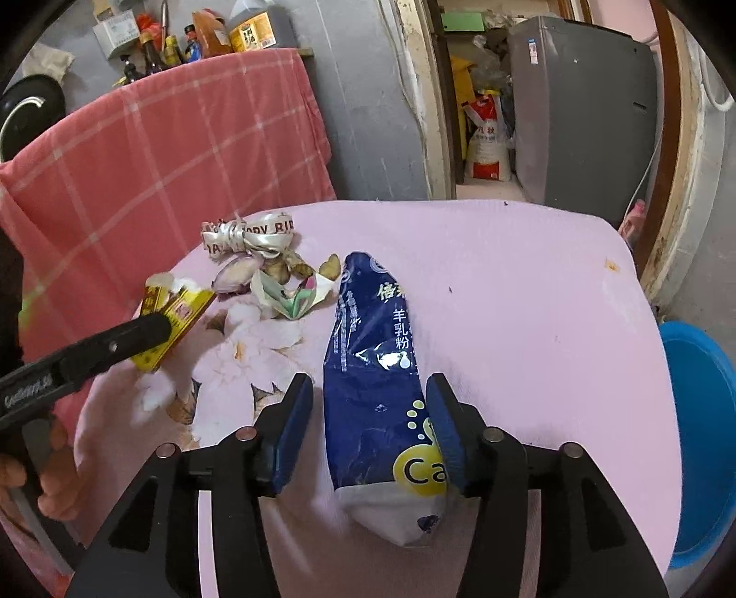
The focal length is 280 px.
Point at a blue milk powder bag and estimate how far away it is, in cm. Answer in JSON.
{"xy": [387, 468], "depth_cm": 9.2}
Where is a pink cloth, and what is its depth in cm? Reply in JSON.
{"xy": [527, 304], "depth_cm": 13.4}
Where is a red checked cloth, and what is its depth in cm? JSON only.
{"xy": [198, 140], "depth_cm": 27.8}
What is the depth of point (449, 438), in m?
0.083
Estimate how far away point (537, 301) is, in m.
0.134
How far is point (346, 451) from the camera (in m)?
0.098
